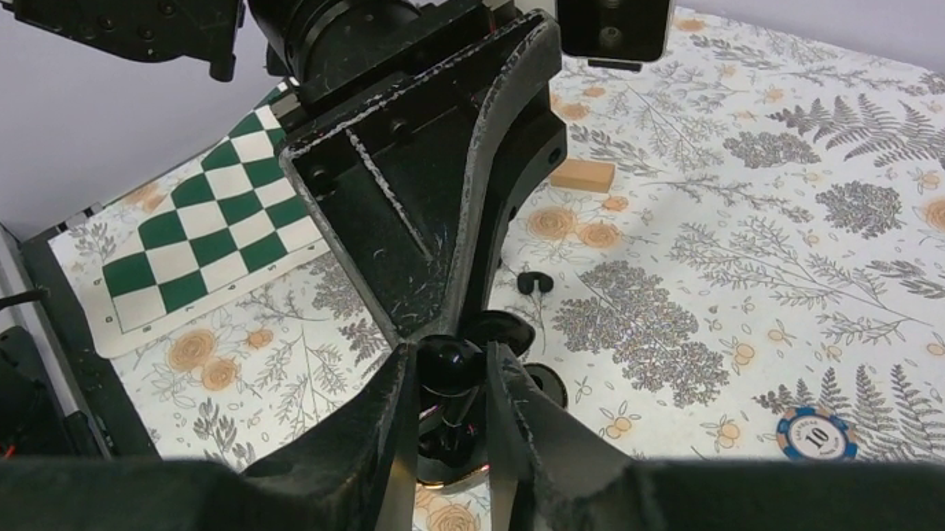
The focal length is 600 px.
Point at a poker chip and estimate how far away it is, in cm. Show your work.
Pixel: (815, 437)
Edges: (776, 433), (852, 433)
Span in pixels = 852 - 776 = 76 px
Actual span ≈ 4.0 cm
Distance from the camera = focal length · actual span / span in pixels = 600 · 4.0 / 76 = 31.6 cm
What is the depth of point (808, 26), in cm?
60.4
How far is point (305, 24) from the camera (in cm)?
23.0
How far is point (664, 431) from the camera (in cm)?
35.3
